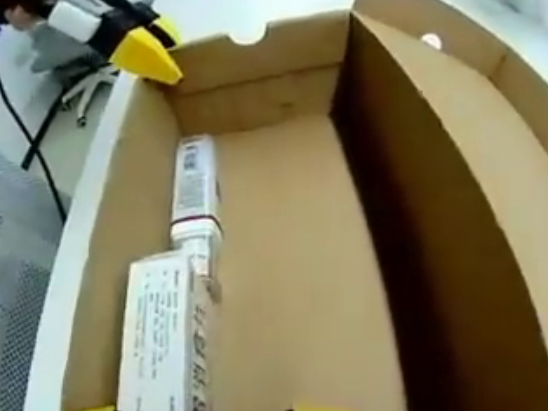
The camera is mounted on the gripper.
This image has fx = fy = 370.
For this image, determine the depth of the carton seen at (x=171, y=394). 11.4 centimeters
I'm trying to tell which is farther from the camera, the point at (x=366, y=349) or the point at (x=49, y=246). the point at (x=49, y=246)
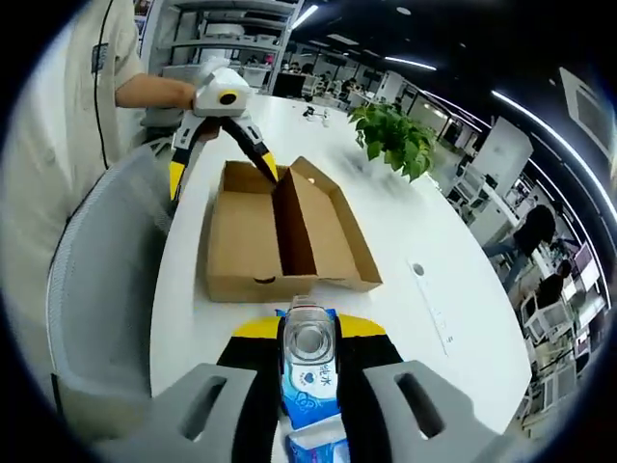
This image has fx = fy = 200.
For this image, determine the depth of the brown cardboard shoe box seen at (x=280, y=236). 42.7 centimeters
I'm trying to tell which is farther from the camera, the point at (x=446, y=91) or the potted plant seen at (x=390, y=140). the point at (x=446, y=91)
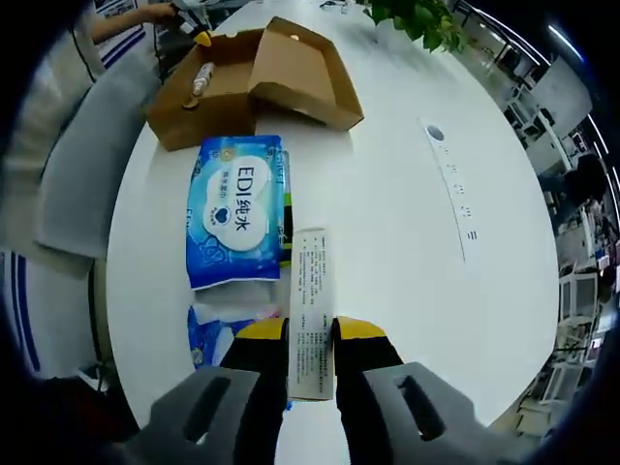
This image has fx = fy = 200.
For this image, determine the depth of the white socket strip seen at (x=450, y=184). 28.5 centimeters
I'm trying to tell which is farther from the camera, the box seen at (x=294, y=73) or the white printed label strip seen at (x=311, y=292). the box
